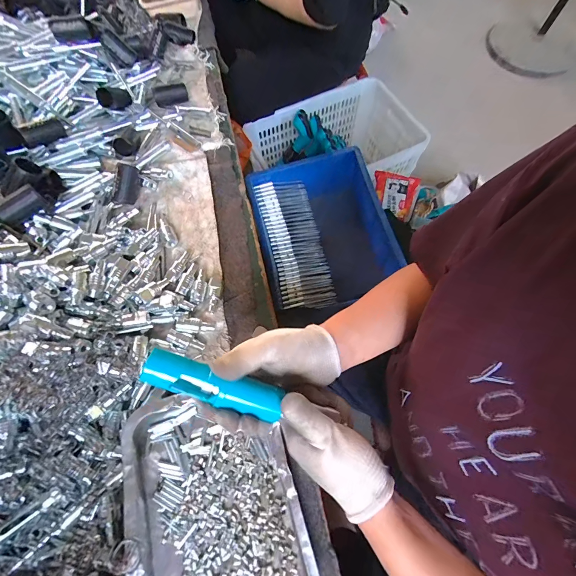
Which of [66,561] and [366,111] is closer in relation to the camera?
[66,561]

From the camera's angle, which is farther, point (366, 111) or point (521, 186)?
point (366, 111)

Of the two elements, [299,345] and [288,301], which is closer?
[299,345]

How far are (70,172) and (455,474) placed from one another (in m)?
0.67

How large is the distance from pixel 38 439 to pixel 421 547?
0.40 m

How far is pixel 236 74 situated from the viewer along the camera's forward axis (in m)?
1.21

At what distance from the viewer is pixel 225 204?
50.5 centimetres

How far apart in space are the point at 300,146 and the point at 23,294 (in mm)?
948

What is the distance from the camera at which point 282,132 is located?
104.5 cm

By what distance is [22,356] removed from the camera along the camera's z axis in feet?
1.11

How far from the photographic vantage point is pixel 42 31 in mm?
552

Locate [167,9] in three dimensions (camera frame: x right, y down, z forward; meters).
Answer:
(-0.276, -0.638, 0.669)

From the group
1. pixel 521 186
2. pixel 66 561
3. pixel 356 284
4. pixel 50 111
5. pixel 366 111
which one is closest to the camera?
pixel 521 186

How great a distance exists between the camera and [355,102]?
104.6cm

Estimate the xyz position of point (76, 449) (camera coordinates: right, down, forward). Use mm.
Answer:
(-248, 189, 342)

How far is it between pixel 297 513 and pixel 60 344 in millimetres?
335

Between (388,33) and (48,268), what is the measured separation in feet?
5.28

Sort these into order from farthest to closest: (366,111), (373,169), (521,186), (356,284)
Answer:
(366,111) → (373,169) → (356,284) → (521,186)

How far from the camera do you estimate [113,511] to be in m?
0.34

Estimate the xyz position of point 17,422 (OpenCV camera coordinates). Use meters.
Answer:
(-0.298, 0.149, 0.323)

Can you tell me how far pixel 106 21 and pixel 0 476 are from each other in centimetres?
79.6

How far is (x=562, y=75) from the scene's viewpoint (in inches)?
54.75

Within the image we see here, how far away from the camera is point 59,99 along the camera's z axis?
50.9 cm
